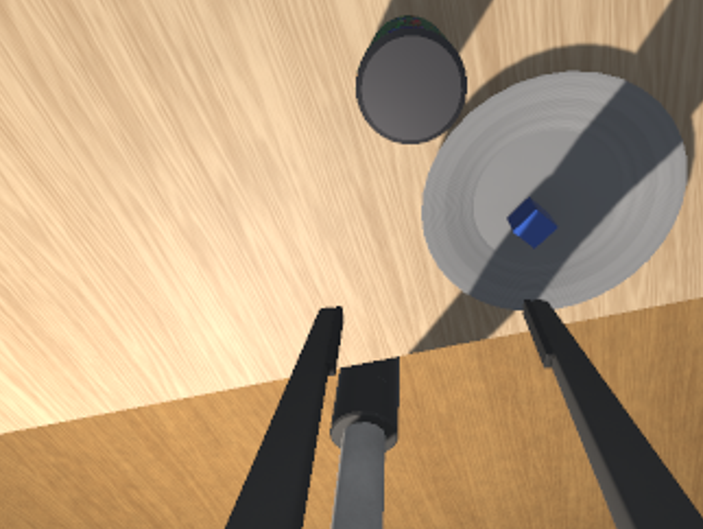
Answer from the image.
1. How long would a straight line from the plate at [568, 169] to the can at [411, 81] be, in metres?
0.212 metres
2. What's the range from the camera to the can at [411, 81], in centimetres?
25.2 centimetres
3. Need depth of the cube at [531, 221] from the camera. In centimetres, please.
38.5 centimetres
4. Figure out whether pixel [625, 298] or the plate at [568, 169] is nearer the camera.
The plate at [568, 169]
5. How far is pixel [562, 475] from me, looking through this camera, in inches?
68.7 inches
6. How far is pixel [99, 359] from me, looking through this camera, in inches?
22.8 inches
